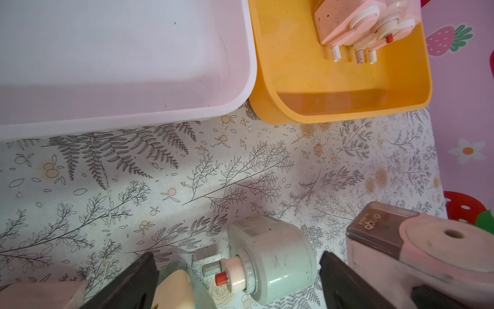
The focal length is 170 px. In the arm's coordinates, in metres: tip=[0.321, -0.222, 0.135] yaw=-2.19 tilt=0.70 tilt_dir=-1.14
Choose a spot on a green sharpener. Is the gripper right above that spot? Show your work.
Green sharpener: at (269, 257)
Spot straight below the gripper: (202, 216)
Offset right in the image ~ 0.042 m
Offset up in the image ~ -0.021 m
Image right, in the arm's axes = (cos(yaw), sin(yaw)) = (cos(-2.19), sin(-2.19)) = (-0.580, -0.814)
Image up, in the arm's axes = (-sin(yaw), cos(yaw)) = (0.814, -0.580)
Move = offset right * image right + offset up * image up = 0.042 * (-0.580, -0.814) + (-0.021) * (0.814, -0.580) = (-0.041, -0.022) m
Goal = tip + move = (0.321, -0.222) + (-0.041, -0.022) = (0.280, -0.244) m
Distance to move = sqrt((-0.041)**2 + (-0.022)**2) = 0.047 m
Lined up (within 0.02 m)? 0.047 >= 0.02, so no
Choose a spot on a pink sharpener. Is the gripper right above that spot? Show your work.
Pink sharpener: at (440, 246)
Spot straight below the gripper: (202, 216)
Offset right in the image ~ 0.141 m
Offset up in the image ~ -0.005 m
Image right, in the arm's axes = (cos(yaw), sin(yaw)) = (cos(-2.19), sin(-2.19)) = (-0.580, -0.814)
Image up, in the arm's axes = (-sin(yaw), cos(yaw)) = (0.814, -0.580)
Move = offset right * image right + offset up * image up = 0.141 * (-0.580, -0.814) + (-0.005) * (0.814, -0.580) = (-0.086, -0.112) m
Goal = tip + move = (0.321, -0.222) + (-0.086, -0.112) = (0.235, -0.334) m
Distance to move = sqrt((-0.086)**2 + (-0.112)**2) = 0.141 m
Lined up (within 0.02 m)? 0.141 >= 0.02, so no
